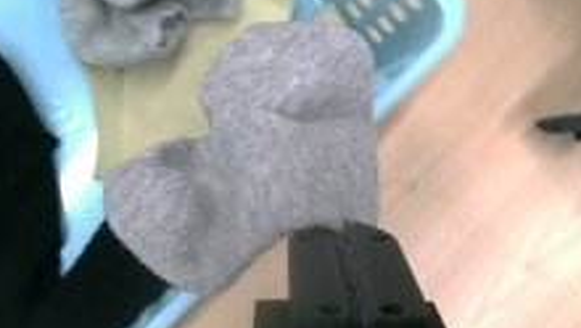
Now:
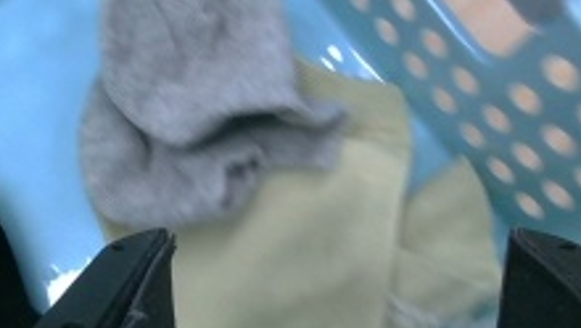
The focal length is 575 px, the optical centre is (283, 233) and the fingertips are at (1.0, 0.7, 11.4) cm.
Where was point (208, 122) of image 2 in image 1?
out of view
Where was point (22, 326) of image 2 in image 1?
[44, 141]
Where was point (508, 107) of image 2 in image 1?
out of view
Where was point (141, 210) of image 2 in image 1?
[108, 55]
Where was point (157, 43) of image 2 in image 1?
out of view
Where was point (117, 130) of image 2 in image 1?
[85, 0]
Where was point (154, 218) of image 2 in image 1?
[117, 59]
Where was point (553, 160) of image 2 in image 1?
out of view
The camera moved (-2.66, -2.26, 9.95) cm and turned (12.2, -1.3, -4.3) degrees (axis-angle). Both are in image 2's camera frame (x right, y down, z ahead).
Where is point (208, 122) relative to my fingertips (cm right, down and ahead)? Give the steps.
Same point in image 1: out of view, so can't triangulate
Depth by eye ≈ 16.2 cm
Right of the camera = (x - centre x) · depth / focal length = (208 - 283) · 16.2 / 575 = -2.1 cm
Down from the camera = (y - centre y) · depth / focal length = (122 - 233) · 16.2 / 575 = -3.1 cm
From the fingertips = (right, down, depth) - fingertips = (-2.1, -3.1, 16.2) - (1.0, 0.7, 11.4) = (-3.1, -3.8, 4.8) cm
Is that point where the fingertips would close? no
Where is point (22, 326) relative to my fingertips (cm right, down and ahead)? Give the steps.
Same point in image 1: (44, 141)
Lens distortion: small
Without the rotation = (44, 141) rotated by (-12.2, 1.3, 4.3) degrees = (65, 248)
Disparity in y = 248 - 326 = -78 px
Pixels from centre = 248 - 233 = 15 px
Depth = (focal length · move down - pixels from centre · move ahead) / disparity = (575 · (-2.26) - 15 · 9.95) / (-78) = (-1299.5 - 149.25) / (-78) = -1448.75 / (-78) = 18.6 cm
Right of the camera = (x - centre x) · depth / focal length = (22 - 283) · 18.6 / 575 = -8.4 cm
Down from the camera = (y - centre y) · depth / focal length = (326 - 233) · 18.6 / 575 = 3.0 cm
From the fingertips = (right, down, depth) - fingertips = (-8.4, 3.0, 18.6) - (1.0, 0.7, 11.4) = (-9.4, 2.3, 7.2) cm
Is that point where the fingertips would close? no
